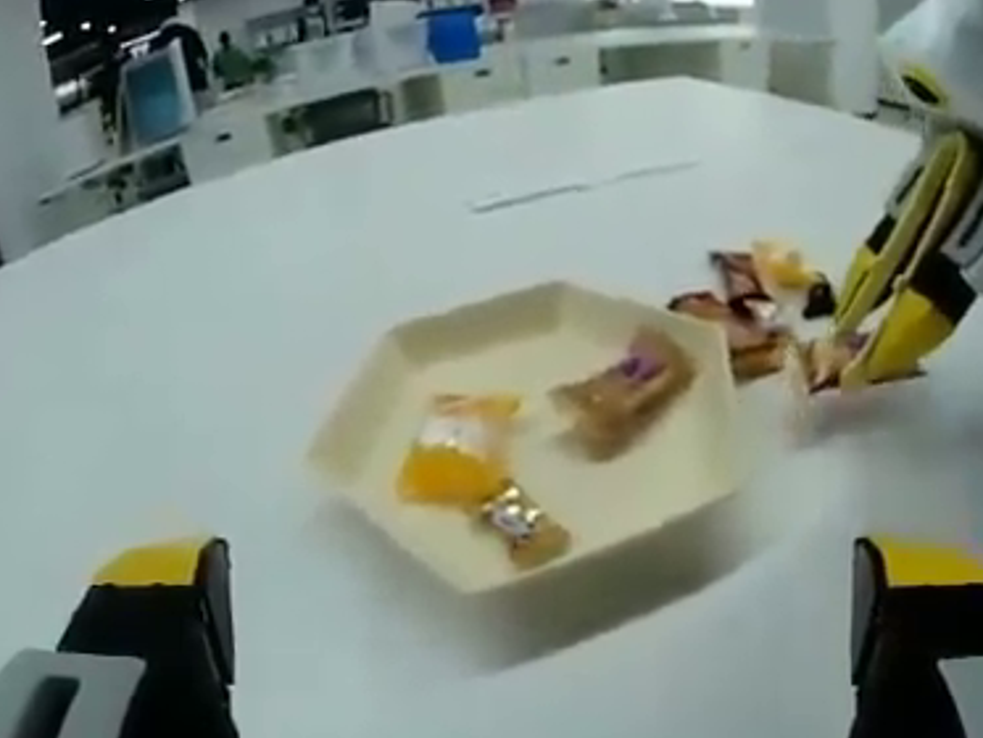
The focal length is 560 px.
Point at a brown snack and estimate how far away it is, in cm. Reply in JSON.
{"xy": [612, 407], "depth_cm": 27.1}
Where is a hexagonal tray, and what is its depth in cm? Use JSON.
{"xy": [525, 341], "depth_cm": 35.6}
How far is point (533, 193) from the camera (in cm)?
62.2
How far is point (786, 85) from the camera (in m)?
3.374
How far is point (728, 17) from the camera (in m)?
4.279
